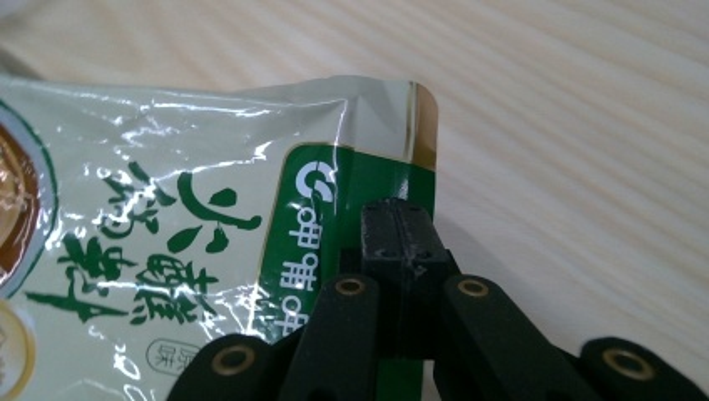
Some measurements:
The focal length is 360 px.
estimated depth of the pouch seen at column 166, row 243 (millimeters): 95
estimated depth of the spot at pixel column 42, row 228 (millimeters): 95
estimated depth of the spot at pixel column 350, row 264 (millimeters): 86
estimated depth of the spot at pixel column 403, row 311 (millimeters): 76
